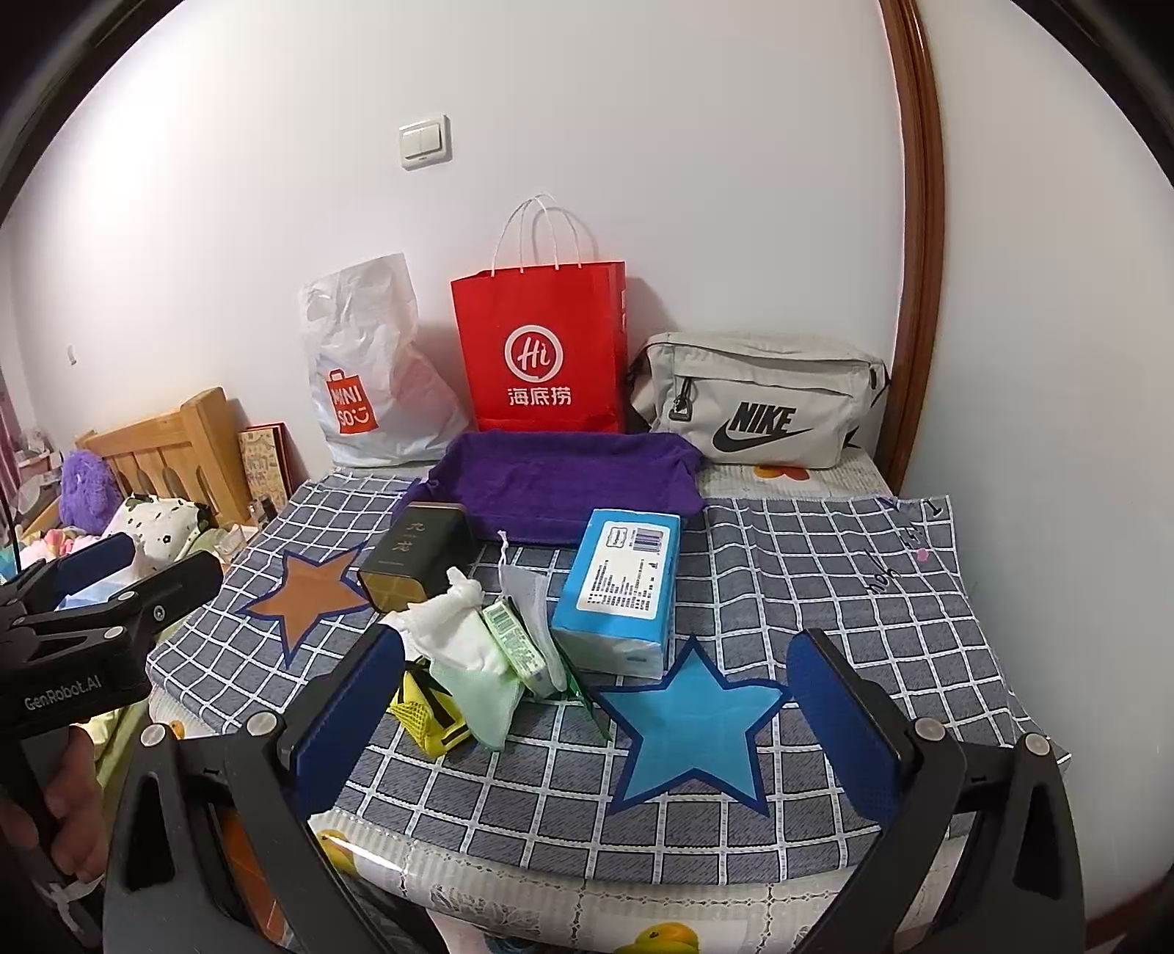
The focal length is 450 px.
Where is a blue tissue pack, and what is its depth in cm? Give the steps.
Pixel: (613, 614)
Opposite edges: (564, 585), (672, 597)
Size in the image = √((672 − 564)² + (597 − 585)²) = 109 px
Physical size ≈ 9.1 cm
Depth = focal length × physical size / size in the image = 450 × 9.1 / 109 = 37.6 cm
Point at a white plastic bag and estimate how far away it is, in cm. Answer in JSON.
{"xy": [385, 405], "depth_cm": 58.7}
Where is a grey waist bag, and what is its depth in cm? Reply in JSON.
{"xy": [748, 398], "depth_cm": 58.2}
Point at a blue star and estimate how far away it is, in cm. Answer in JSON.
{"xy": [695, 723], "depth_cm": 31.2}
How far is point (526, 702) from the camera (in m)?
0.34
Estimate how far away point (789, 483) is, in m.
0.59
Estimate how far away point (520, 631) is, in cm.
33.1
